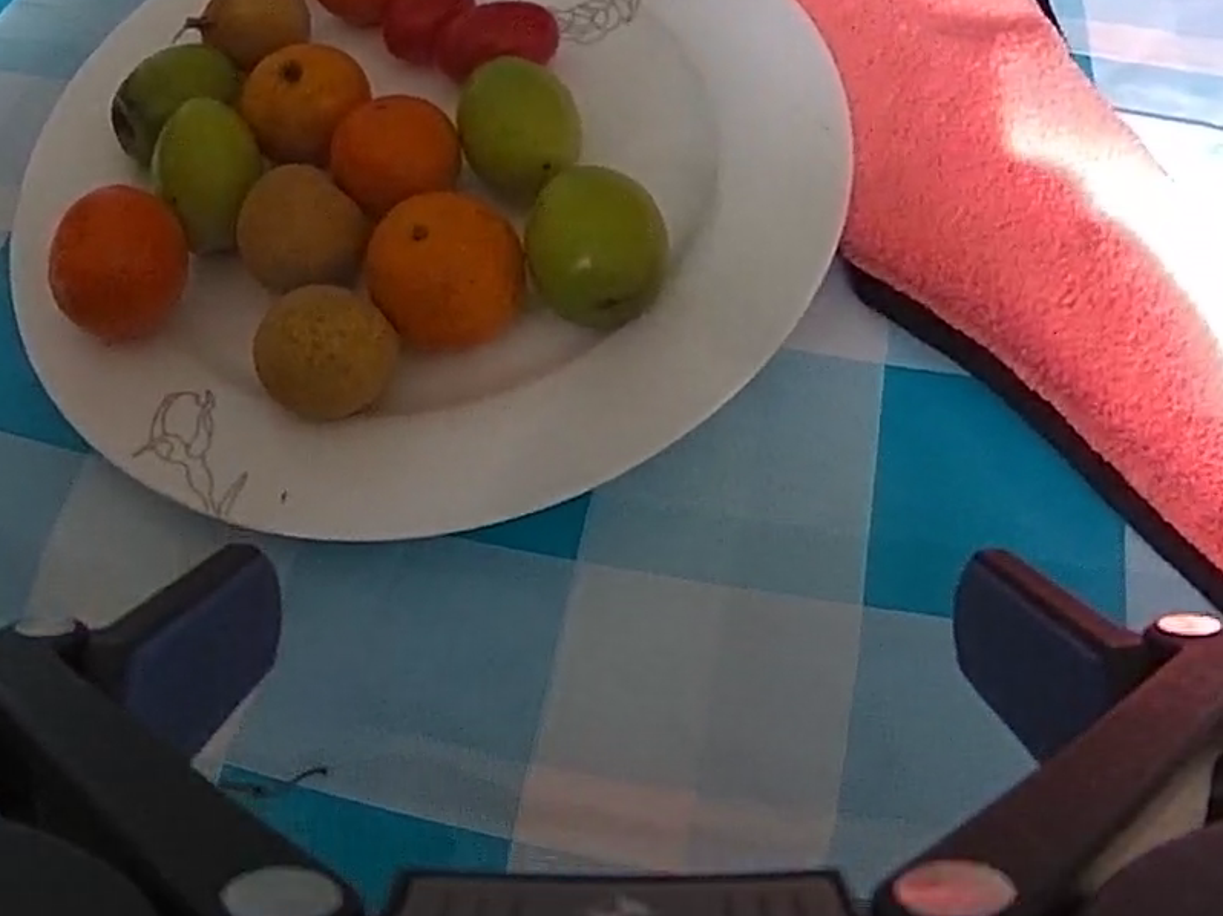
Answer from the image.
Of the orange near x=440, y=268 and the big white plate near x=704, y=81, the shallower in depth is the orange.
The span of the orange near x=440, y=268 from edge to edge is thirty-two millimetres.
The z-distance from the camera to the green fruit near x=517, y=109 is two hundred forty-seven millimetres.
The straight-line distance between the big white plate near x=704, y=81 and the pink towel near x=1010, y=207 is eighty-three millimetres.
